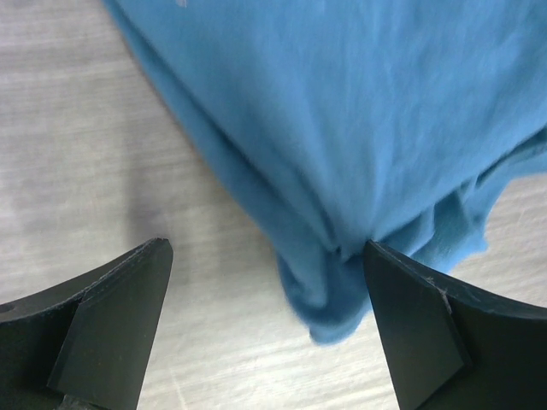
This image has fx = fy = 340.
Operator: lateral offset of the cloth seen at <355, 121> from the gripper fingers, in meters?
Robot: 0.04 right
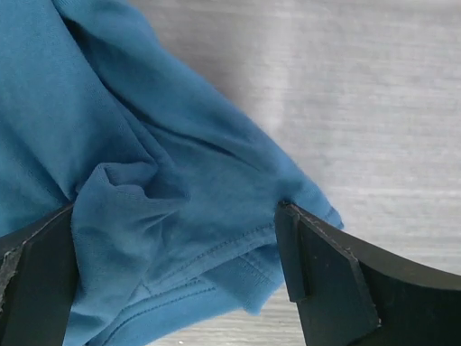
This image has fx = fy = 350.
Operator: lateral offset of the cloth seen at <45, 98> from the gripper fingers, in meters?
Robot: 0.05 left
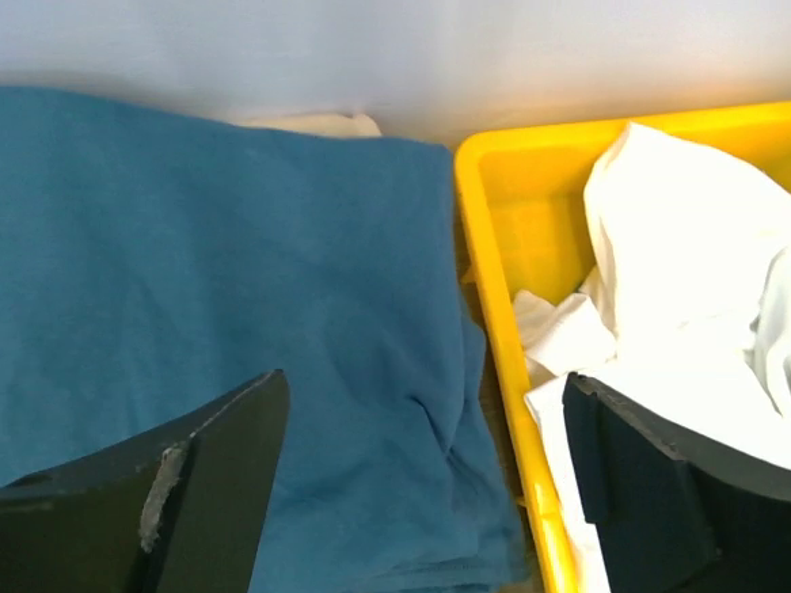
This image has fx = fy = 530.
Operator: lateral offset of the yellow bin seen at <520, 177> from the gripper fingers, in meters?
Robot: 0.05 right
